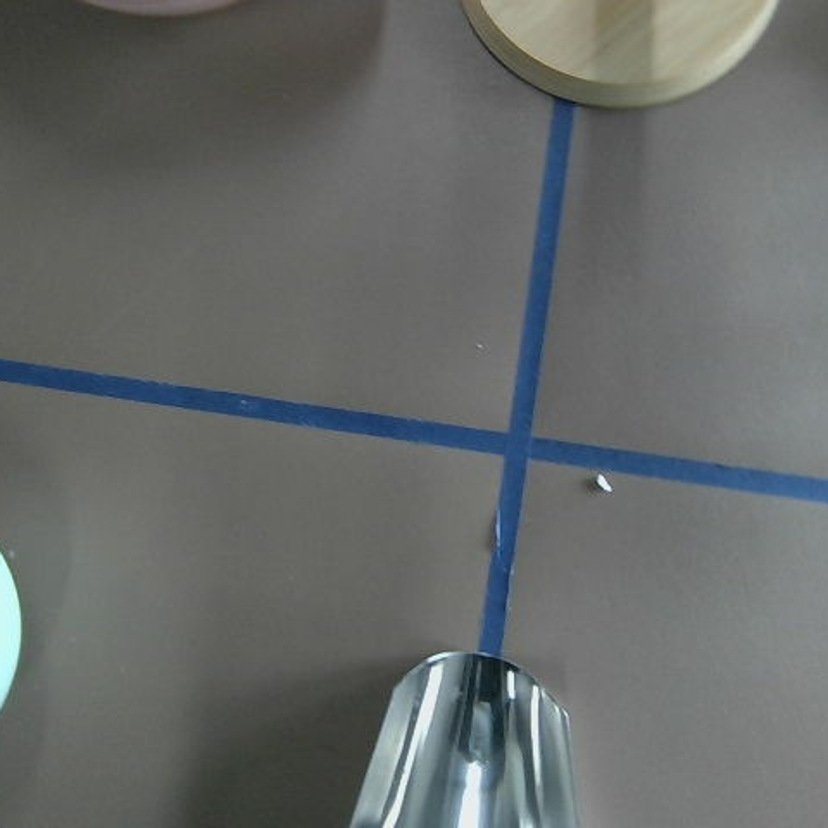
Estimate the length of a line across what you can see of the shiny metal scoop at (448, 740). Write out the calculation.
Actual size ≈ 7.8 cm
Endpoints: (378, 740), (568, 740)
Apparent size = 568 - 378 = 190 px
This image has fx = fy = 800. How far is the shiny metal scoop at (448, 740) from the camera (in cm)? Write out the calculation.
Distance = focal length × actual size / apparent size = 800 × 7.8 / 190 = 32.8 cm
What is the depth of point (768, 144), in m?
0.359
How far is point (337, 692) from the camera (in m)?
0.343
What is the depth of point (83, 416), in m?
0.361
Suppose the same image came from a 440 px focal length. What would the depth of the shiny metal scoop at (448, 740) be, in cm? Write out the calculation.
Distance = focal length × actual size / apparent size = 440 × 7.8 / 190 = 18.1 cm
